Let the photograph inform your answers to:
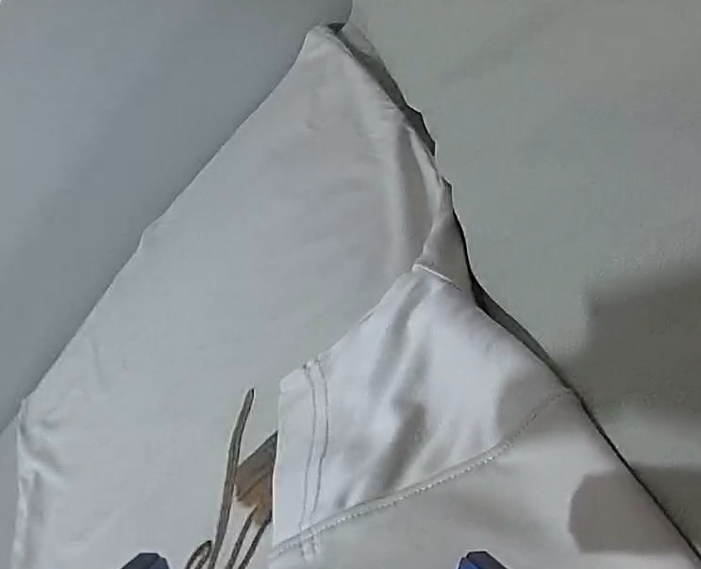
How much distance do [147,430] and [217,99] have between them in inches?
10.58

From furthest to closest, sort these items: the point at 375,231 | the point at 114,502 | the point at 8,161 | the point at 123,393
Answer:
the point at 8,161 > the point at 123,393 > the point at 114,502 > the point at 375,231

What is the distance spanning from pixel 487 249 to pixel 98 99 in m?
0.416

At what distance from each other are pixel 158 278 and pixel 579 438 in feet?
1.252

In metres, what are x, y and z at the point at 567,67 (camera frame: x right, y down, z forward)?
(0.067, -0.070, 0.206)

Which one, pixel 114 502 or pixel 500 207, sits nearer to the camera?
pixel 500 207

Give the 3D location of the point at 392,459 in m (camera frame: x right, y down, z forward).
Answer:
(0.013, 0.054, 0.214)

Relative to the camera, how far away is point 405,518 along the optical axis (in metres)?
0.197

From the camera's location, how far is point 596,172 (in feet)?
0.605

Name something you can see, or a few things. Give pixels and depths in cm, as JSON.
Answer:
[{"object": "grey sofa", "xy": [633, 77], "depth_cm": 17.7}, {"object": "white shirt", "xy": [398, 426], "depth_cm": 22.0}]

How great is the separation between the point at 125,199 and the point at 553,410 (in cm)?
47.5

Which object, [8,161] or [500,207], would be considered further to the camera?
[8,161]

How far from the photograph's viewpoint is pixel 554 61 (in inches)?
8.38

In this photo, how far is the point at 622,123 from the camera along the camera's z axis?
17.8cm

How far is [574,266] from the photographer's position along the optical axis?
18.5cm

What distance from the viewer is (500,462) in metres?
0.182

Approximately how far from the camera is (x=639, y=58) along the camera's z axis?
0.176 metres

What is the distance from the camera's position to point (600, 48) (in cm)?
19.2
